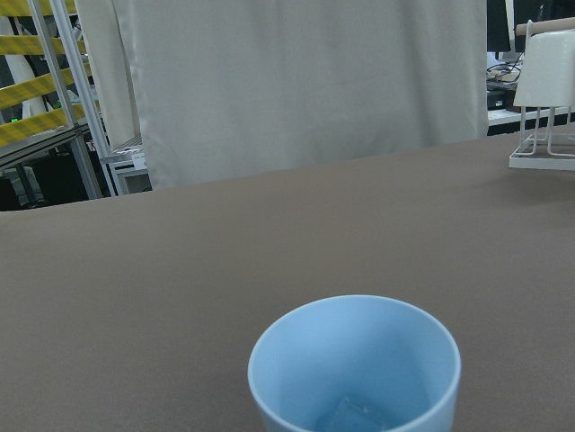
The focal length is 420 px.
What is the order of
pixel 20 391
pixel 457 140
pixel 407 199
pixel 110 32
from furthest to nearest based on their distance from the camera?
pixel 110 32, pixel 457 140, pixel 407 199, pixel 20 391

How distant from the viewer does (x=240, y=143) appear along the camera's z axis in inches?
49.90

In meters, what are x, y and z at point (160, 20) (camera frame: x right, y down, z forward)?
(-0.351, -0.545, 1.148)

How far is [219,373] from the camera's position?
0.277 meters

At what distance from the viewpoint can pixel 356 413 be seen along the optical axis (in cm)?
20.0

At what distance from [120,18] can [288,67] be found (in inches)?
19.07

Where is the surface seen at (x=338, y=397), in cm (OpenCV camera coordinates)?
(2.4, 8.6, 20.2)

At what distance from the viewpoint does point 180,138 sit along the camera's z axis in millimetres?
1253

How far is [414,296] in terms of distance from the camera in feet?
1.062

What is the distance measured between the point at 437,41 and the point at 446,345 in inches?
47.52

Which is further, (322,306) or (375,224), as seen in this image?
(375,224)

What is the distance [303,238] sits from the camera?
454 mm

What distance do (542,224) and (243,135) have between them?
0.974 metres

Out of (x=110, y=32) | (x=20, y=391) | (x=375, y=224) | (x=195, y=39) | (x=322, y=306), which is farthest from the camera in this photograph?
(x=110, y=32)

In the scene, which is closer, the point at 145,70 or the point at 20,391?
the point at 20,391

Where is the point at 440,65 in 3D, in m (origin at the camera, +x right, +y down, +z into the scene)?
(0.439, -0.440, 1.202)

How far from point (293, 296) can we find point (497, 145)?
48.9 cm

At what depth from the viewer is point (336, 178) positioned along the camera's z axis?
0.635 m

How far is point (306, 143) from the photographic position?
1.284m

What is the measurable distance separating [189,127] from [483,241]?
1022mm

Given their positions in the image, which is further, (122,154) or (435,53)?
(122,154)

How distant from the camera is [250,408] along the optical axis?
24.6 cm

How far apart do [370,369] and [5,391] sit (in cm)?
26.2
